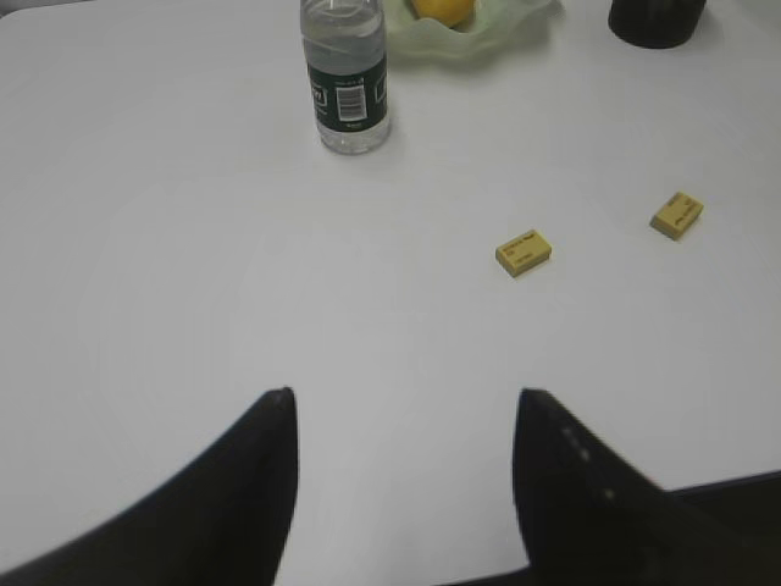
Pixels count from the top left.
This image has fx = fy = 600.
Trimming the image from the top edge downward, which of the eraser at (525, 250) or the bottle at (343, 31) stays visible longer?
=> The eraser
Which side of the frame should the arm head for if it wants to touch the eraser: left or right?
=> Right
From the camera's view, which of left or right makes the statement 'the bottle at (343, 31) lies to the ___ of the eraser' untrue?
=> Right
